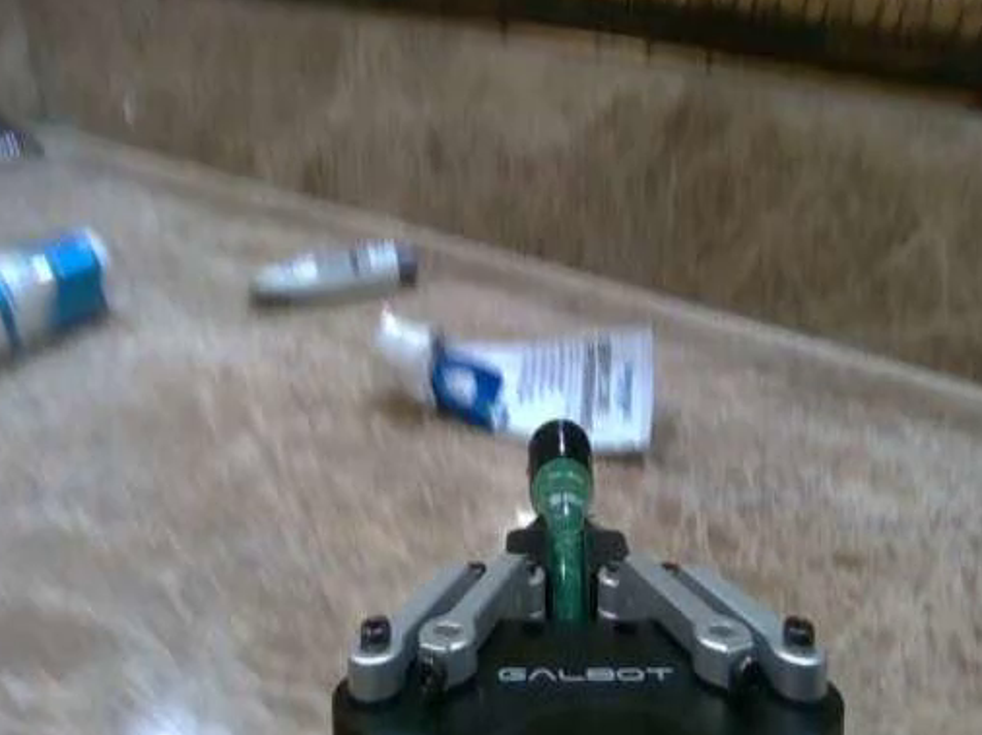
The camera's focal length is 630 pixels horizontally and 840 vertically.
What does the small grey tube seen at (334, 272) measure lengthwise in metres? 0.112
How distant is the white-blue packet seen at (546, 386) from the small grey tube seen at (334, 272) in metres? 0.175
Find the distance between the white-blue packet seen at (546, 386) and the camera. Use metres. 0.343
